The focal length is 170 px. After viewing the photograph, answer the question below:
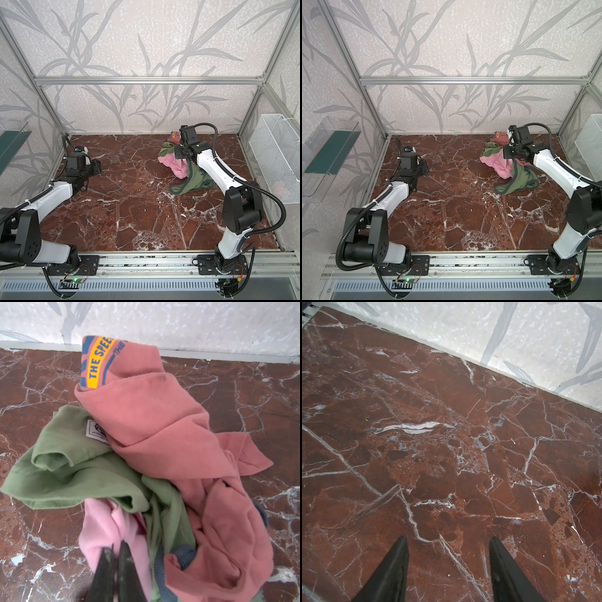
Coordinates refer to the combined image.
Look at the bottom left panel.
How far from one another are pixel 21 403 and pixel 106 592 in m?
0.350

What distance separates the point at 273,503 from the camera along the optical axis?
0.302 metres

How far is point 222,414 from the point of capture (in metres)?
0.330

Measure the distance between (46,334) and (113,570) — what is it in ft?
1.439

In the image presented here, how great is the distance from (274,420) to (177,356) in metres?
0.199

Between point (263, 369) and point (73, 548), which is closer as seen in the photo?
point (73, 548)

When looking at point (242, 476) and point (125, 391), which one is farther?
point (242, 476)

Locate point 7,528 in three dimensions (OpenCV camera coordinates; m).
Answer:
(-0.228, 0.116, 0.229)

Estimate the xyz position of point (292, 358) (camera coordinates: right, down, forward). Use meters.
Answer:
(0.265, -0.169, 0.395)

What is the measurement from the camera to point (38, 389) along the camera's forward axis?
29.4cm

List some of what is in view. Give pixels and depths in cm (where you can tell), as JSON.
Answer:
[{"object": "salmon-red cloth", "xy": [152, 418], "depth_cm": 14.4}, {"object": "olive-green cloth", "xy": [66, 471]}]

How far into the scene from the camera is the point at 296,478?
1.043 feet

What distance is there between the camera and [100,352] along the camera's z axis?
13.1 centimetres

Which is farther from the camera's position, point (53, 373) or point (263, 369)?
point (263, 369)

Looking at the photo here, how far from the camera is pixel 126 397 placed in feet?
0.445

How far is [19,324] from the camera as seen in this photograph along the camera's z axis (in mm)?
304

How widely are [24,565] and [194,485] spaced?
26.9 centimetres

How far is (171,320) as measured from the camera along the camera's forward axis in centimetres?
32.4
